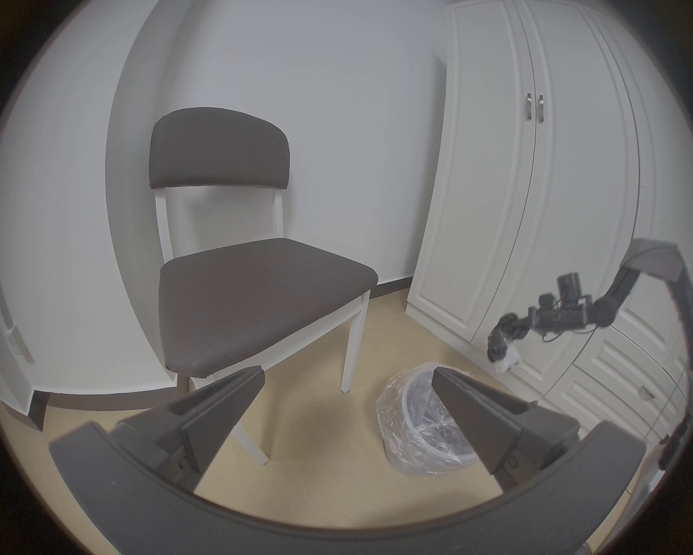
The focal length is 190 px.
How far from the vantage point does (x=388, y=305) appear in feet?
3.638

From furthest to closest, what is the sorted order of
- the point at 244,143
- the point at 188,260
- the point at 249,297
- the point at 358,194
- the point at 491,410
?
the point at 358,194 > the point at 244,143 > the point at 188,260 > the point at 249,297 > the point at 491,410

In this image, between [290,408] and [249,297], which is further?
[290,408]

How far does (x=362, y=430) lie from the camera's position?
454mm

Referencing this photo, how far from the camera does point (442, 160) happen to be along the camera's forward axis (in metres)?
0.684

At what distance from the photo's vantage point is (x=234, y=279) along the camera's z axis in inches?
11.38

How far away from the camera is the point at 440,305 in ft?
2.742

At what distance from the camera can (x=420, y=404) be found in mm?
377

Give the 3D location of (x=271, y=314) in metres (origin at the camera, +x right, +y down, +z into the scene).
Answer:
(-0.096, 0.045, 0.225)

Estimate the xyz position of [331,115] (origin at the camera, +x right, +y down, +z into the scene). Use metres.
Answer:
(-0.061, -0.635, 0.577)

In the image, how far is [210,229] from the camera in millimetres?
532

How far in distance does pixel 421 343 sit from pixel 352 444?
22.06 inches

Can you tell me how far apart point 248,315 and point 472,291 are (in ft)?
2.632

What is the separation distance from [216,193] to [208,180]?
17.3 centimetres

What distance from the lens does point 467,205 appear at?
0.644m

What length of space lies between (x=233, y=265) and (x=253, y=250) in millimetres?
99

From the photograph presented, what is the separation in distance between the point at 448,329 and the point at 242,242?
3.184 feet

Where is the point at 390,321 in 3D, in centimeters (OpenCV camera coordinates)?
(23.0, 22.5, 97.2)

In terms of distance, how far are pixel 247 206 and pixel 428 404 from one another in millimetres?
809

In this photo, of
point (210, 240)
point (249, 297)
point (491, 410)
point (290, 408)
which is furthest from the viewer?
point (210, 240)

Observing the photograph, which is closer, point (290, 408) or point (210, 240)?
point (290, 408)

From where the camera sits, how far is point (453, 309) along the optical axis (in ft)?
2.543
